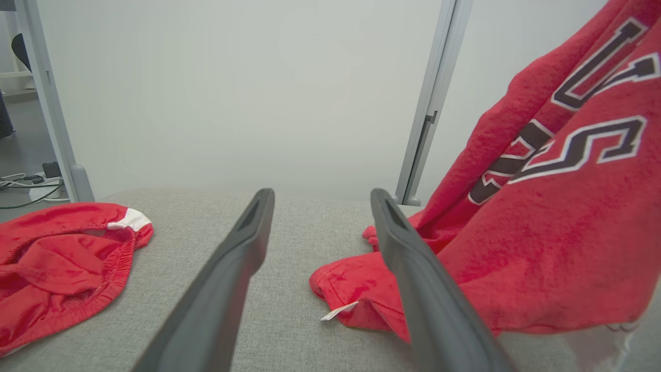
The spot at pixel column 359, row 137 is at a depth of 27.6 in.
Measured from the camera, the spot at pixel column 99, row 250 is 10.3 in away.
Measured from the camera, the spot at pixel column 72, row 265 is 9.1 in away.
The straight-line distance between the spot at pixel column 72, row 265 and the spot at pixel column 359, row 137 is 23.9 in.
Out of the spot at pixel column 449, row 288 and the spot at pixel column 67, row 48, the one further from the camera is the spot at pixel column 67, row 48.
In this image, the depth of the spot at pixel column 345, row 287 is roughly 9.6 in.
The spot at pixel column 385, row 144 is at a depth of 27.9 in.
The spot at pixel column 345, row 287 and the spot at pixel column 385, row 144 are 20.7 in apart.
